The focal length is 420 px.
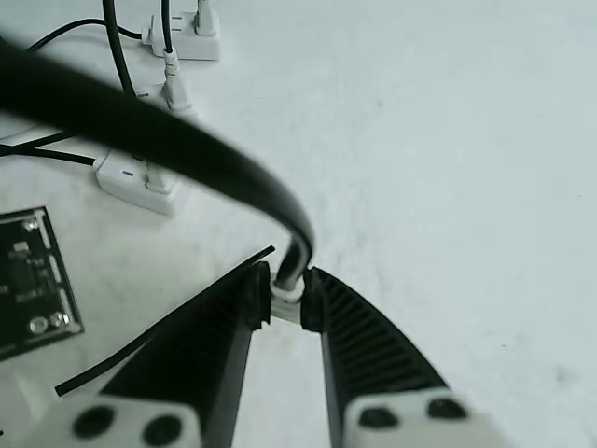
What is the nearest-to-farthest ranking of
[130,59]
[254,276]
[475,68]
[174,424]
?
[174,424] → [254,276] → [130,59] → [475,68]

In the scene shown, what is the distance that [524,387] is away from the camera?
0.230 metres

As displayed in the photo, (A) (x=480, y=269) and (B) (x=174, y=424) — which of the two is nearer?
(B) (x=174, y=424)

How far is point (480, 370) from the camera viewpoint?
23.2 cm

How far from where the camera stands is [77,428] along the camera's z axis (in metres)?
0.070

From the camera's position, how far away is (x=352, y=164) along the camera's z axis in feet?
0.928

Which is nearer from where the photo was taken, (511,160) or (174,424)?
(174,424)

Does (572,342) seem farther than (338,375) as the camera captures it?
Yes

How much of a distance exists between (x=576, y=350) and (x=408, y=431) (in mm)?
223

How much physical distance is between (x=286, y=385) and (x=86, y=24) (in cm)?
28.2

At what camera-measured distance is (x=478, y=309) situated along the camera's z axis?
247 millimetres

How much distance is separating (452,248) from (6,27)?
34.9cm

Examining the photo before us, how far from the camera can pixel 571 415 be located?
226 mm

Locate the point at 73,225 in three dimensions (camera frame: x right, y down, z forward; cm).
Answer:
(-13.4, 0.1, 24.0)

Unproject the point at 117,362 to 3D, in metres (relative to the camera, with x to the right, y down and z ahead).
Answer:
(-0.096, 0.069, 0.210)

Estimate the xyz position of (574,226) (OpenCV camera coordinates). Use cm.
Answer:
(17.7, 0.1, 28.2)

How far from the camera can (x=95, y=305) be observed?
0.222 meters

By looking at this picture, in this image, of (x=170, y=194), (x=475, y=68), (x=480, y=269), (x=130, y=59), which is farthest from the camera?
(x=475, y=68)

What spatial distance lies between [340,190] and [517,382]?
0.487 feet

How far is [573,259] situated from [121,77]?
0.912 feet

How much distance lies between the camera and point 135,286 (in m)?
0.229

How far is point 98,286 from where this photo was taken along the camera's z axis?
0.226m

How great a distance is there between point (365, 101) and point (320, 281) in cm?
21.2
